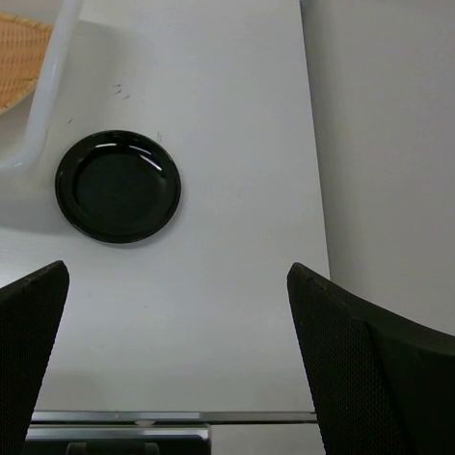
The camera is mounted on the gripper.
Q1. Please check if the black dish seen at (118, 180)'s width goes beyond 19 centimetres. True or false?
A1. False

Q2. What distance is the black dish seen at (118, 180) from the camera at? Give it in cm.
A2. ~46.2 centimetres

